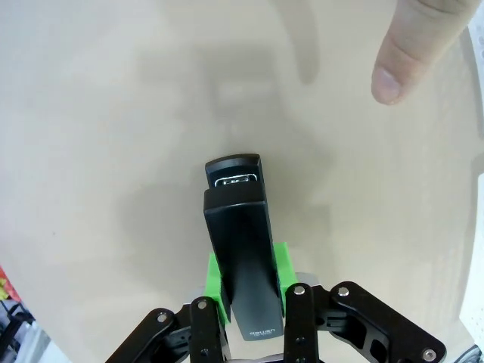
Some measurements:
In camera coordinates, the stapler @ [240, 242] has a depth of 11.8 centimeters.
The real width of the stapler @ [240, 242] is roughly 2.6 centimeters.
